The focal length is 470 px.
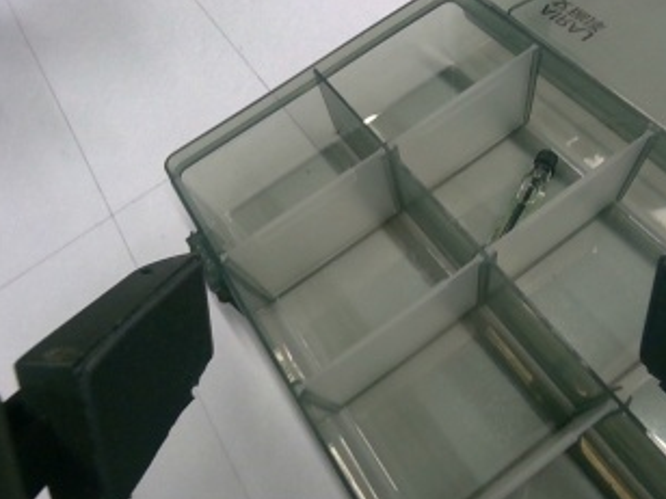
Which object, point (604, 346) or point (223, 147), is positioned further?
point (223, 147)

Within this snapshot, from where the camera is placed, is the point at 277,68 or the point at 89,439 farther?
the point at 277,68

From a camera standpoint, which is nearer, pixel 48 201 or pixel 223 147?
pixel 223 147

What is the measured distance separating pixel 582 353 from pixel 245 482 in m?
0.120

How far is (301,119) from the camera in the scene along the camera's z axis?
0.186 meters

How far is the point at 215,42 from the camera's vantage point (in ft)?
0.841

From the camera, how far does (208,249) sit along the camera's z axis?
0.517 ft

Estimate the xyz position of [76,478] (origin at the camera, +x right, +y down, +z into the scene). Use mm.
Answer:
(-33, 30, 65)

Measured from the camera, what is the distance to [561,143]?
0.586 ft

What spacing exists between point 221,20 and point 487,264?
8.37 inches

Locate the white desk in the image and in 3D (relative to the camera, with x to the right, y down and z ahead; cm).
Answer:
[22, 130], at (-16.1, -6.2, 26.3)

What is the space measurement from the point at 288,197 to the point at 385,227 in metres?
0.046

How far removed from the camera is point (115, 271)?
8.26 inches

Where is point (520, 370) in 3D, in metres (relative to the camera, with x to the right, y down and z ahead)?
(0.061, 0.040, 0.148)

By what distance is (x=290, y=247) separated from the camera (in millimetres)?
162

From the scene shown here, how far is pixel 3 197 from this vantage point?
0.806 feet

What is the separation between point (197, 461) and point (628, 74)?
0.738ft

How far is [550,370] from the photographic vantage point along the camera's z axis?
0.136 m

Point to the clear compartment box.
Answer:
(433, 305)
